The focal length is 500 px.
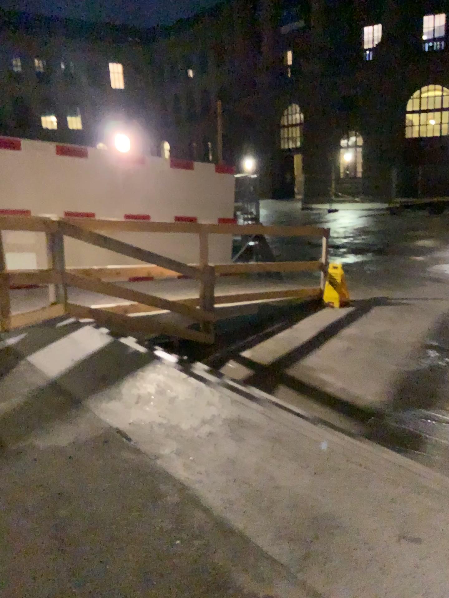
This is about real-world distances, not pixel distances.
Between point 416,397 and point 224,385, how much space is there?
7.41 ft

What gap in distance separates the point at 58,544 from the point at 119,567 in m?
0.30

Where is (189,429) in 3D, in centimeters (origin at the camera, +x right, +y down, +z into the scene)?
(-18, 73, 266)

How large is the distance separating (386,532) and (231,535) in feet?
1.88

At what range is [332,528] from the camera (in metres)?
1.89

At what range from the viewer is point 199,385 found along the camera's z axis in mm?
3242

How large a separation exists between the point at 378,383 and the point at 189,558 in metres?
3.59

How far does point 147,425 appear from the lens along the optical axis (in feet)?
9.01

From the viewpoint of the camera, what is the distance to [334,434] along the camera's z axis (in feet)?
9.02

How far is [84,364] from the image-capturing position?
3725 millimetres

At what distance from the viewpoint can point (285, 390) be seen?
478 centimetres

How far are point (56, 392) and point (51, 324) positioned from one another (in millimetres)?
1589

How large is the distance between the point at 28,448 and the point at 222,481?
109cm

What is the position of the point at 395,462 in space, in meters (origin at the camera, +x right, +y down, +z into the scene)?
(0.83, 0.83, 2.44)

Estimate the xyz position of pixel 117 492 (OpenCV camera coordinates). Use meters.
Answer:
(-0.46, 0.87, 2.19)

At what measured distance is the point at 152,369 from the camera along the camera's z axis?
3.58 meters

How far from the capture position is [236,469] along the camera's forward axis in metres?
2.28

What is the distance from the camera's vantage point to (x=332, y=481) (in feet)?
7.08
